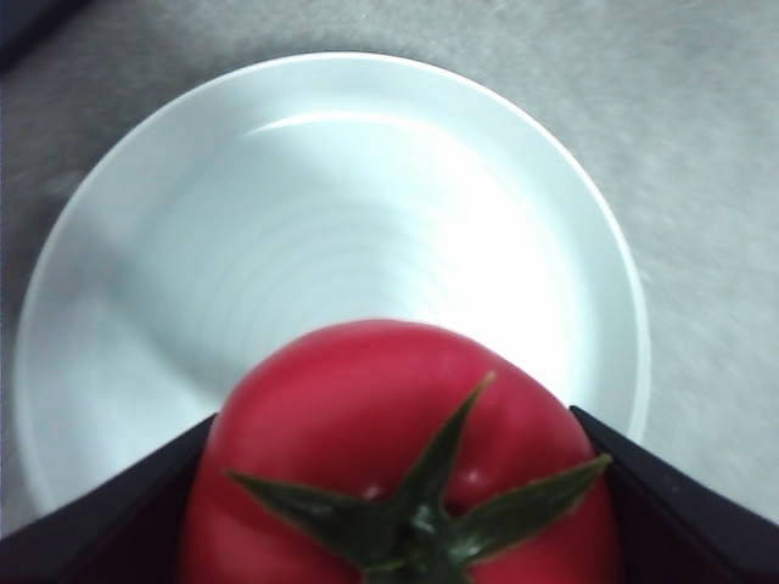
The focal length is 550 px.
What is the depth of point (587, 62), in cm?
19.4
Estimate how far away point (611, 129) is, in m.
0.20
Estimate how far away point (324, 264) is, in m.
0.18
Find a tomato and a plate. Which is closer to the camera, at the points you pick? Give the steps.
Tomato: pixel (336, 414), depth ≈ 8.4 cm
Plate: pixel (309, 191), depth ≈ 17.3 cm
Depths: 8.4 < 17.3
Closer: tomato
